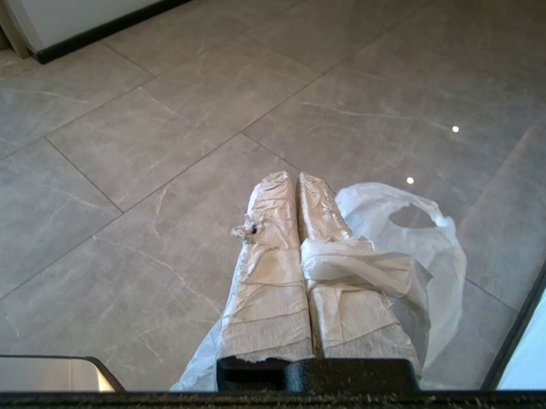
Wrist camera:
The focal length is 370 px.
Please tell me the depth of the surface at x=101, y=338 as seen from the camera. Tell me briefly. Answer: Maybe 72.0 cm.
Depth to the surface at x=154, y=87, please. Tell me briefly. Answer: 124.0 cm from the camera.
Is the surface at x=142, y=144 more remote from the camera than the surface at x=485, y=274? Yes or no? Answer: Yes
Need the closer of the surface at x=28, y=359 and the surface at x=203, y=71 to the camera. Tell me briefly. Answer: The surface at x=28, y=359 is closer to the camera.
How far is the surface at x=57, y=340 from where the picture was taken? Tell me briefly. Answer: About 71.5 cm.
